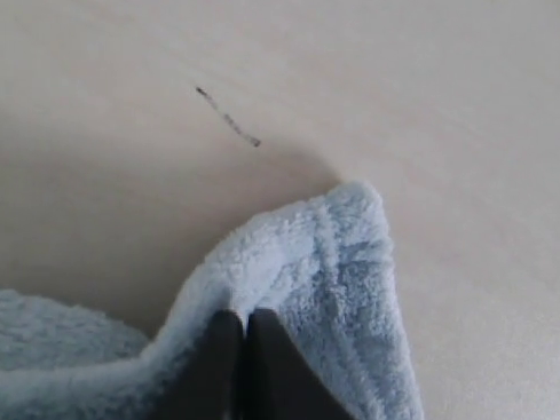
(1) What is the depth value of the surface at (x=499, y=121) in inches?
Solution: 7.2 inches
(2) Find the depth of the surface at (x=517, y=402). [inches]
Solution: 7.6 inches
(3) Can you tell how far the surface at (x=109, y=41) is from the camera in inches?
Solution: 5.6 inches
